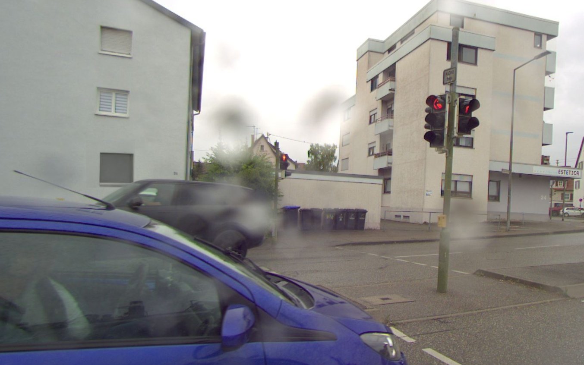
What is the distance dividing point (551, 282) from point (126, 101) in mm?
18527

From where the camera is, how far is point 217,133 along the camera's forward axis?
63.9 m

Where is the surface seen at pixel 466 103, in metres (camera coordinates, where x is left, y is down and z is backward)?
(-2.81, -1.22, -6.64)

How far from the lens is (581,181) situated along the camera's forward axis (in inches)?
2615

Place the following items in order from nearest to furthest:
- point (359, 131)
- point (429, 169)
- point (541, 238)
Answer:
point (541, 238) < point (429, 169) < point (359, 131)

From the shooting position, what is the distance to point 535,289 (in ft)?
21.9

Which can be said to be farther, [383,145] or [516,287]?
[383,145]

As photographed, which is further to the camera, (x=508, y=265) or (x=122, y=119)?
(x=122, y=119)

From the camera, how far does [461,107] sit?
6.53 metres

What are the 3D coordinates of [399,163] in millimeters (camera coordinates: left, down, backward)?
(-7946, -1360, -30811)

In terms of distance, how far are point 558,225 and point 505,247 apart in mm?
11981

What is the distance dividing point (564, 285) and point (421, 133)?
3455 millimetres

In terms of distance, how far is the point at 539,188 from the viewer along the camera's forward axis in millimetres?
31622

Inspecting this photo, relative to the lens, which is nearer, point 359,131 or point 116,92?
point 116,92

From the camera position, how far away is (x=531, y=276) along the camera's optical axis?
23.6ft

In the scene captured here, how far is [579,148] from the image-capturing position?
68.3 m

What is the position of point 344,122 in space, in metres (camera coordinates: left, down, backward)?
(-6.11, -6.68, -49.36)

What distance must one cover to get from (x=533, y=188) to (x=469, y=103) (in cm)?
2965

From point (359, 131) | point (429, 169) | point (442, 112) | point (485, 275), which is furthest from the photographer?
point (359, 131)

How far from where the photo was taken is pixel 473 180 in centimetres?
2829

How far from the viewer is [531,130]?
3159 centimetres

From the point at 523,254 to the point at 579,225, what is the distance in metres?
15.9

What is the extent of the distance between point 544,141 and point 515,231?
1707 cm
